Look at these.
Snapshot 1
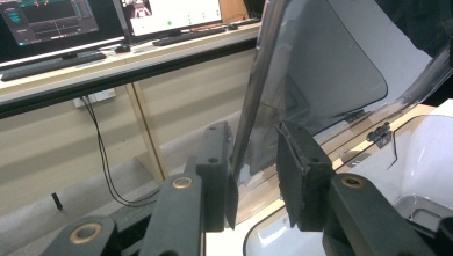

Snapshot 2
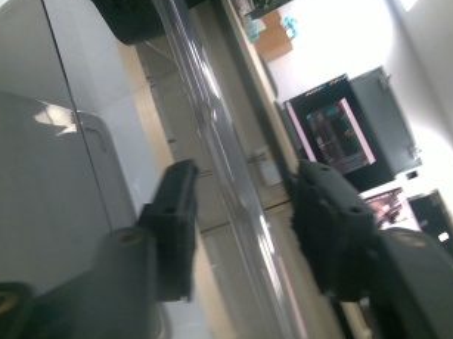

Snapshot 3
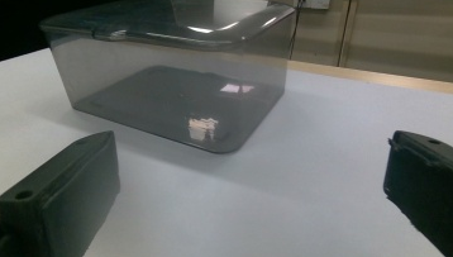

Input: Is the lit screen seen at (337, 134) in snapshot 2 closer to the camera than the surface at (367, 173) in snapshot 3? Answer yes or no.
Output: No.
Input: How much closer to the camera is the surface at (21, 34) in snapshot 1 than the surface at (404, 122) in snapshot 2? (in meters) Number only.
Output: 2.498
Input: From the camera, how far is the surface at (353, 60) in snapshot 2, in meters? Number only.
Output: 3.845
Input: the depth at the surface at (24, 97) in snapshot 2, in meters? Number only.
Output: 0.136
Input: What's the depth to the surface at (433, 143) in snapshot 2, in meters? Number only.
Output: 3.682
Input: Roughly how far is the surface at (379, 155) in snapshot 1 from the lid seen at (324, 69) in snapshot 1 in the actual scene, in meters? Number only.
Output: 0.140
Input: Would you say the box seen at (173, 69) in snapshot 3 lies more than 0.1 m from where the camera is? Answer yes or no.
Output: Yes.
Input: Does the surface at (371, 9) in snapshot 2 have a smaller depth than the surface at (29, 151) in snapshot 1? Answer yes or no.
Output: No.
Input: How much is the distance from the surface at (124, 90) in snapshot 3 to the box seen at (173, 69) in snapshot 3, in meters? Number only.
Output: 0.071
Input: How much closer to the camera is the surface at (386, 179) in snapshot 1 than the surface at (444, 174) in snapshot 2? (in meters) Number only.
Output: 3.412
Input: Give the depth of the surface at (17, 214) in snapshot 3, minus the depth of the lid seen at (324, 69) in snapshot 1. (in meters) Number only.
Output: -0.069
